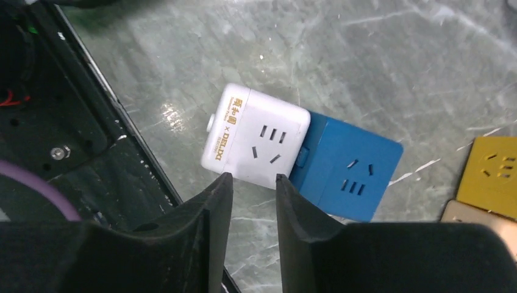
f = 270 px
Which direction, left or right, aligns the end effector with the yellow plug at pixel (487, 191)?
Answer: right
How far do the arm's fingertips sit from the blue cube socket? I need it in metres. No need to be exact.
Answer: 0.06
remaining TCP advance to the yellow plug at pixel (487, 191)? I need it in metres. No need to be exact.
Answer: 0.02
